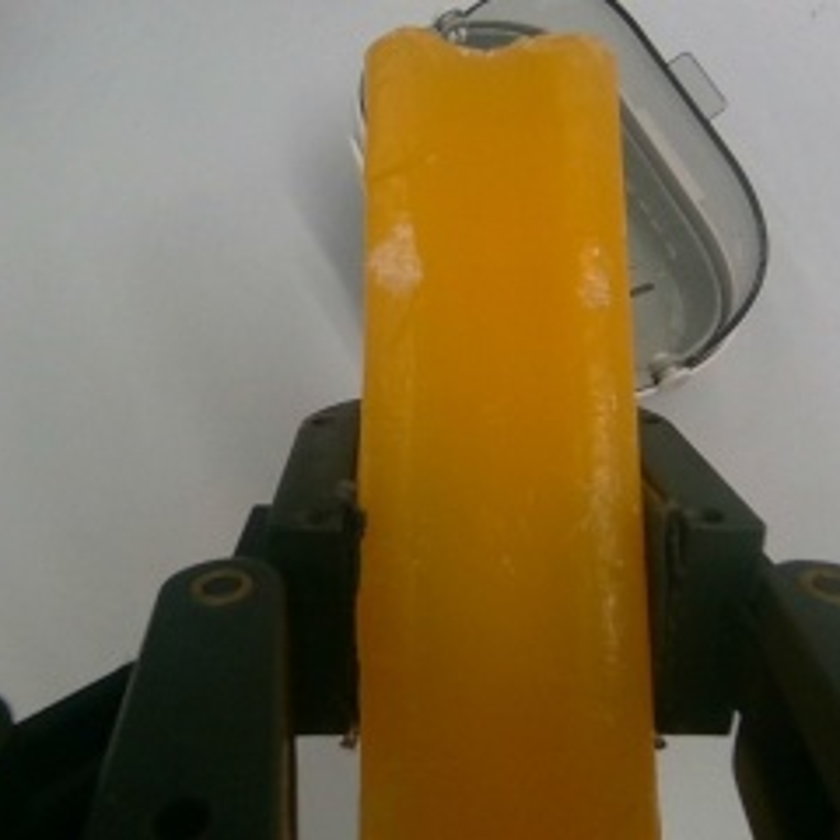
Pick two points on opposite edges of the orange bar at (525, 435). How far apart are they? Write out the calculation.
Real size ≈ 3.0 cm
Opposite edges: (362, 438), (635, 433)
Apparent size = √((635 - 362)² + (438 - 433)²) = 273 px
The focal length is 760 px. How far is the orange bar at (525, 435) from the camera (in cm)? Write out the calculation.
Distance from the camera = focal length × real size / apparent size = 760 × 3.0 / 273 = 8.4 cm
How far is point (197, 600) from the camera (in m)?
0.069
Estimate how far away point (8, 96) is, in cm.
27.0
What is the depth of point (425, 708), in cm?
7.7
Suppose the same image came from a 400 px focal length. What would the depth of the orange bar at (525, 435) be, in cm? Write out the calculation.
Distance from the camera = focal length × real size / apparent size = 400 × 3.0 / 273 = 4.4 cm
